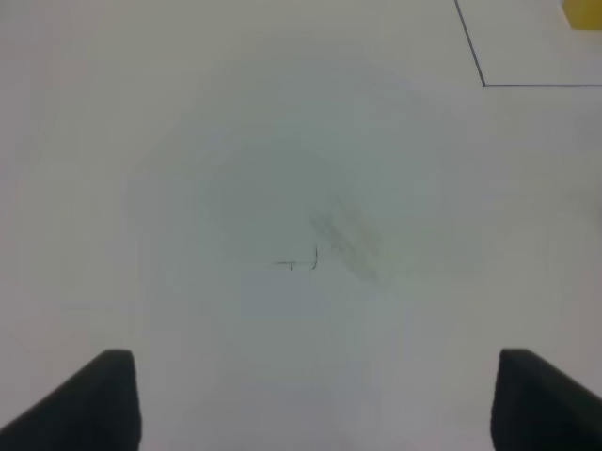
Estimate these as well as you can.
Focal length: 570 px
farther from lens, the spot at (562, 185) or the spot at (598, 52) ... spot at (598, 52)
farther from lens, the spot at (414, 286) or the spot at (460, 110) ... spot at (460, 110)
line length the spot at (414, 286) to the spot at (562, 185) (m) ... 0.151
